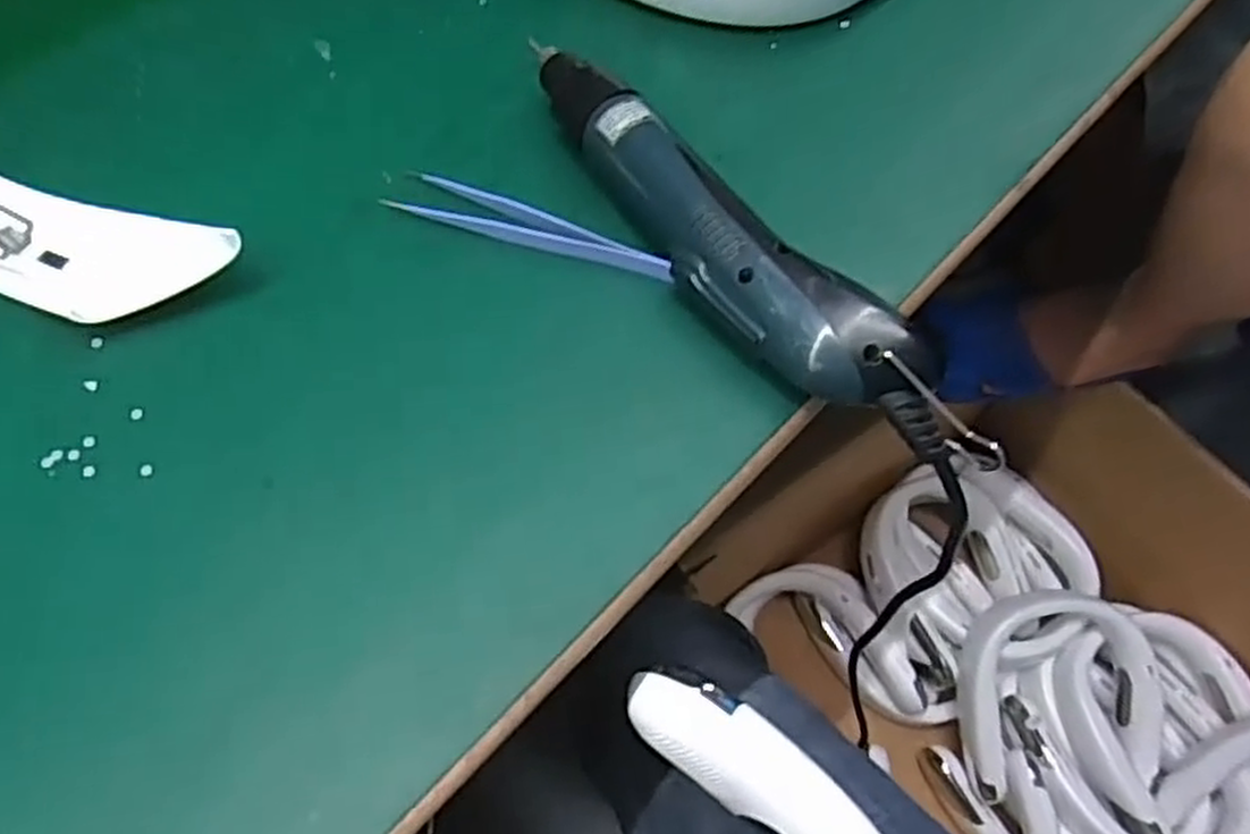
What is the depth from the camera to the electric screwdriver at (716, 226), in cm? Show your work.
Edge pixels: (544, 50), (937, 383)
Actual size parallel to the image plane ≈ 20.0 cm
Apparent size = √((937 − 544)² + (383 − 50)²) = 515 px
Focal length ≈ 880 px
Depth = focal length × actual size ÷ apparent size = 880 × 20.0 ÷ 515 = 34.2 cm
